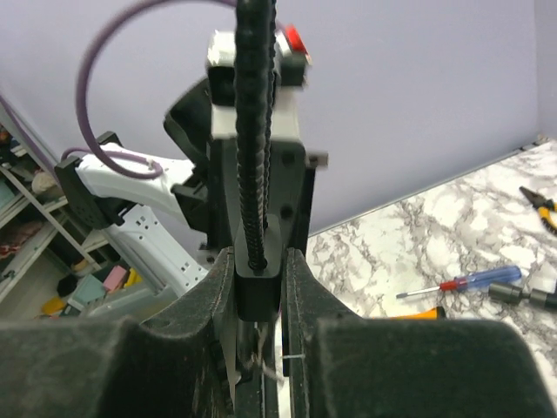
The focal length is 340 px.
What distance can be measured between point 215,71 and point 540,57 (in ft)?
2.693

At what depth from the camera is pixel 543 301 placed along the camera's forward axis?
46.9cm

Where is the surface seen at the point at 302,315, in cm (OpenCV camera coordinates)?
(0.5, 2.3, 7.7)

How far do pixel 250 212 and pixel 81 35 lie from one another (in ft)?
2.302

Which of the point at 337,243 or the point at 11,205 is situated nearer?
the point at 337,243

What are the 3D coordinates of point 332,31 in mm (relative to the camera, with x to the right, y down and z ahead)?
(100, -352, 665)

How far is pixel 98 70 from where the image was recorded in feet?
2.097

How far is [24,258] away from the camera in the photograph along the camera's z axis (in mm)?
2253

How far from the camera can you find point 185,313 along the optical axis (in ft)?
0.264

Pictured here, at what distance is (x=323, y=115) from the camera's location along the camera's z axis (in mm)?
749

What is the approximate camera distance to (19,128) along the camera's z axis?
26.54 inches

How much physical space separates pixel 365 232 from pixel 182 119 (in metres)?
0.582

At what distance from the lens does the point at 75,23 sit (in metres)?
0.597

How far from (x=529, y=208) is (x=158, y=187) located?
2.148ft

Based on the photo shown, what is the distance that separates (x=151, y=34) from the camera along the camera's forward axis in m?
0.617

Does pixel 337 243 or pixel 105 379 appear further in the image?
pixel 337 243

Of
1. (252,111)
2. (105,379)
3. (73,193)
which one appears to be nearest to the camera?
(105,379)

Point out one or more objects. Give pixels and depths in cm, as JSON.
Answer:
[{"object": "lock", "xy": [258, 286], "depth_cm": 11.5}]
